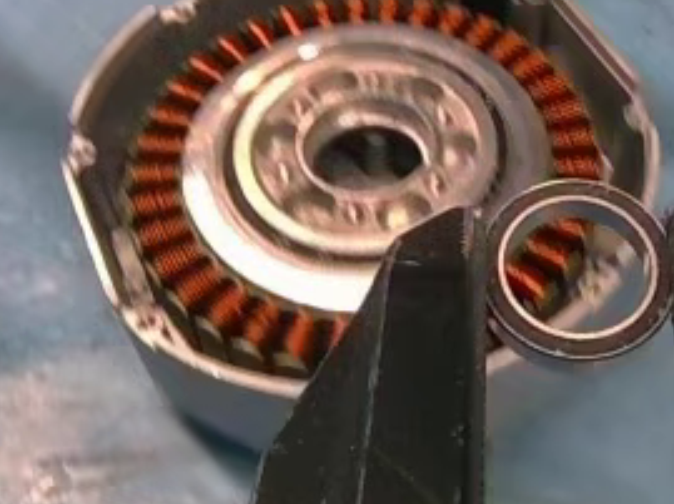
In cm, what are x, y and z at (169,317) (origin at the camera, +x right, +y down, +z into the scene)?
(-2.3, 0.9, 14.3)

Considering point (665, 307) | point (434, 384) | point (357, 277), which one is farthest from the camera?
point (357, 277)

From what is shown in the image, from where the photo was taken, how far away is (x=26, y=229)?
0.18 metres

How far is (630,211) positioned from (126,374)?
3.68 inches

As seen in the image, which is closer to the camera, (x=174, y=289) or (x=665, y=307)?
(x=665, y=307)

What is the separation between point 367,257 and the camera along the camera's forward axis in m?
0.14

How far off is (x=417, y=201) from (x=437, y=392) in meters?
0.08

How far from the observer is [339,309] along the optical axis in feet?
0.46

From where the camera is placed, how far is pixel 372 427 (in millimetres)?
70

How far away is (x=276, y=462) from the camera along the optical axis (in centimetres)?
7.3

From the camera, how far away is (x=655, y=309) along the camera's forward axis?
0.300ft

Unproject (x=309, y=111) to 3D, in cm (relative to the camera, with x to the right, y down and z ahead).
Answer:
(-0.4, -2.2, 15.7)

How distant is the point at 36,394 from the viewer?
0.532 feet

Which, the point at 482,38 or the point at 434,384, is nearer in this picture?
the point at 434,384

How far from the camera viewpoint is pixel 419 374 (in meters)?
0.07

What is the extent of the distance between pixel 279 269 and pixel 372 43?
0.145 ft

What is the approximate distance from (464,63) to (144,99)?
0.172ft
